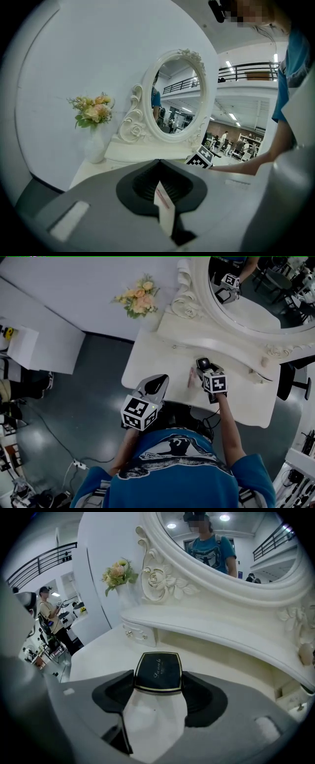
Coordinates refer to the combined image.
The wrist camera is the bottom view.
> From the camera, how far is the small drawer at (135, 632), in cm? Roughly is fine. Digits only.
23
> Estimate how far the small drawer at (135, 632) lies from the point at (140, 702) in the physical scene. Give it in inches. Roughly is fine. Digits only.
7
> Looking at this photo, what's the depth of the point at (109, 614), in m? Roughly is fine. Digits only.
1.06
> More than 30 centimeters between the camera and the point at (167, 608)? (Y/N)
N
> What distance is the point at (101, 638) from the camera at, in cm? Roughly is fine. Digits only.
31
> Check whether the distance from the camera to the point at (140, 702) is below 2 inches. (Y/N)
N
